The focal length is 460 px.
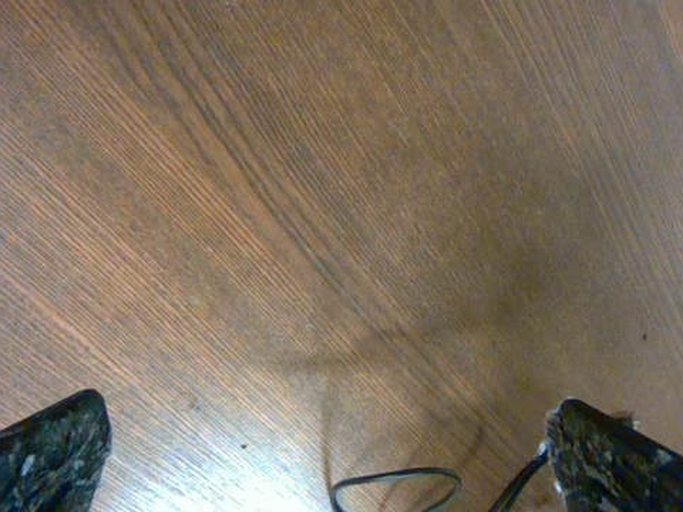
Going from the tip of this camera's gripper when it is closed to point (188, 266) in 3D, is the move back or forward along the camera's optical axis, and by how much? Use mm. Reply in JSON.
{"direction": "forward", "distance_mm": 133}

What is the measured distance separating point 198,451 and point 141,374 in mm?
55

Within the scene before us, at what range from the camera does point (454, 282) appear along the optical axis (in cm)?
27.9

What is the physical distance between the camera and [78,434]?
8.3 centimetres

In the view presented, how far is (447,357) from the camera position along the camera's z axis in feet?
0.945

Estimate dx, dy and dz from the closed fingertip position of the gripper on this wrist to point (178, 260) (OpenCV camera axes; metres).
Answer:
(-0.079, -0.031, 0.131)

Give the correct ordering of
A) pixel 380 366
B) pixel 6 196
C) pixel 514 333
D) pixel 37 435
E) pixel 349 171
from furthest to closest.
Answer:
pixel 514 333
pixel 380 366
pixel 349 171
pixel 6 196
pixel 37 435

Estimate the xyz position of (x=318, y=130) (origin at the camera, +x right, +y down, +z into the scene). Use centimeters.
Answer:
(-1.2, -6.4, 23.5)

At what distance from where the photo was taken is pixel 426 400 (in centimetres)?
28.9

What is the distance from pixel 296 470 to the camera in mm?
270

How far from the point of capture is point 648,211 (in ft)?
1.042

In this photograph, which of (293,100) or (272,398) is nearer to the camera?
(293,100)

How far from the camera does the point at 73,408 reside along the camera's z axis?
0.082 metres

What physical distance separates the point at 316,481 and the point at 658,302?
27.6cm

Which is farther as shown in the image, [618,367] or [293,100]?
[618,367]

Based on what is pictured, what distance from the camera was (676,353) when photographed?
35.6 cm

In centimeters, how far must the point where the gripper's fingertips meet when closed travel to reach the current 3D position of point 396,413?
20.2

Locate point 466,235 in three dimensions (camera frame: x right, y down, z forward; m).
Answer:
(0.074, -0.012, 0.275)

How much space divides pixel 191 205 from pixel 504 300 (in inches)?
7.73

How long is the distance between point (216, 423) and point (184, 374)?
3.4 cm

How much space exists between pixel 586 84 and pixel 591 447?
265mm

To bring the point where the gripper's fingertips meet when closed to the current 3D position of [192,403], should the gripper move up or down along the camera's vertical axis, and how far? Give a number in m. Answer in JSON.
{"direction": "down", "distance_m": 0.044}

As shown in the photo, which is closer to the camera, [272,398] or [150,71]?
[150,71]

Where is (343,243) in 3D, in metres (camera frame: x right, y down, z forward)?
(0.001, -0.007, 0.251)

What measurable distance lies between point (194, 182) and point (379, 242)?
0.102 meters

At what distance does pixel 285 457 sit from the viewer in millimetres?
266

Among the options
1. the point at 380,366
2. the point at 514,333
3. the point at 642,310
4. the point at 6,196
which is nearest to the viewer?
the point at 6,196
